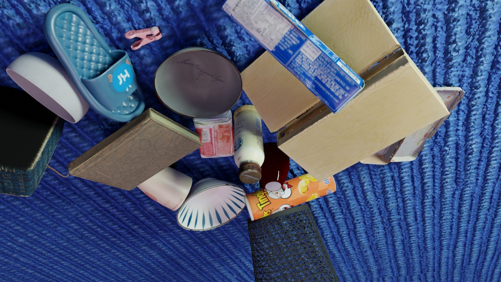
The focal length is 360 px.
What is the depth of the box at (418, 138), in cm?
75.5
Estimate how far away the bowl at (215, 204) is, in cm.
87.5
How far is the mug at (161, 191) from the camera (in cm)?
82.4
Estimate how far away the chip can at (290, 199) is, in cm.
85.0
